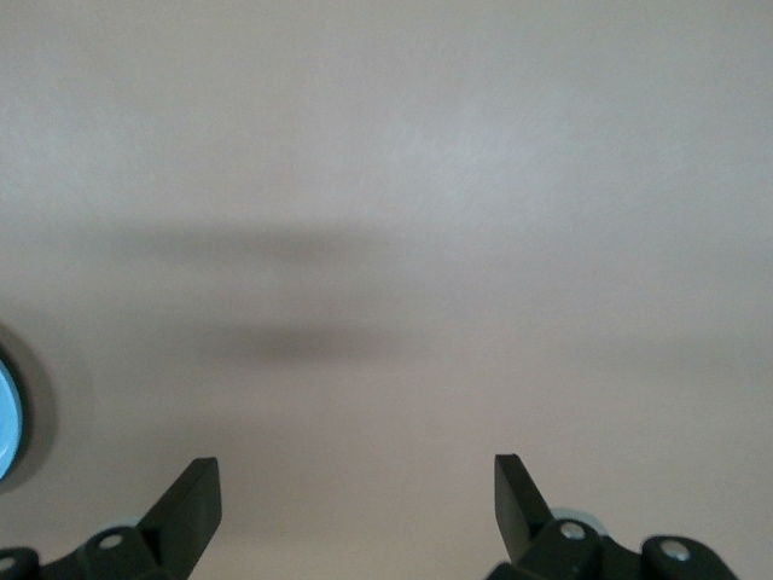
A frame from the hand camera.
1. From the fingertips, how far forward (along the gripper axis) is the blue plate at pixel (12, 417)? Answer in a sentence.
Moving straight along its axis, the tool tip reaches the level of the blue plate at pixel (12, 417) after 264 millimetres.
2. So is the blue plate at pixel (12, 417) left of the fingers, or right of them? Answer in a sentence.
The lateral correction needed for the blue plate at pixel (12, 417) is to the left.
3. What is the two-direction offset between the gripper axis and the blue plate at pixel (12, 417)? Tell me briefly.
Move the gripper 339 millimetres left and 88 millimetres down.
